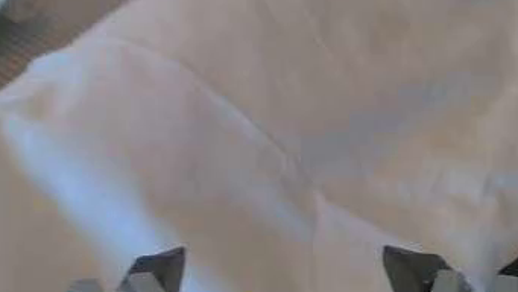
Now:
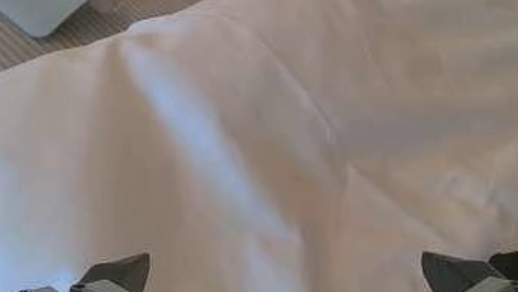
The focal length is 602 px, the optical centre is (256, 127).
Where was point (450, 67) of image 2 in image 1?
[416, 21]
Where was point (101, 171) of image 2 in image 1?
out of view
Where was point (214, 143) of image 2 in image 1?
[140, 230]
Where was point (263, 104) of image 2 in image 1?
[196, 151]
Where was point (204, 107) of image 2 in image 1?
[120, 183]
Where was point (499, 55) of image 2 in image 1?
out of view
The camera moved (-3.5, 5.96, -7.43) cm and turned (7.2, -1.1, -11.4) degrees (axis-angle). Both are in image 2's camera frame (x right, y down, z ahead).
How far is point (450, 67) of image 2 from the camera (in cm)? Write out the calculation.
Match in image 1: (416, 21)
Lens distortion: small
Without the rotation = (416, 21) rotated by (-7.2, 1.1, 11.4) degrees = (437, 131)
Shift in y = 131 - 67 = 64 px
Pixels from centre = 131 - 127 = 4 px
Depth = (focal length * move down - pixels from centre * move ahead) / shift = (602 * 5.96 - 4 * (-7.43)) / 64 = (3587.92 - (-29.72)) / 64 = 3617.64 / 64 = 56.5 cm
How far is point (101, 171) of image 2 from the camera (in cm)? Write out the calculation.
Match in image 1: out of view, so can't triangulate
Depth ~ 28.8 cm
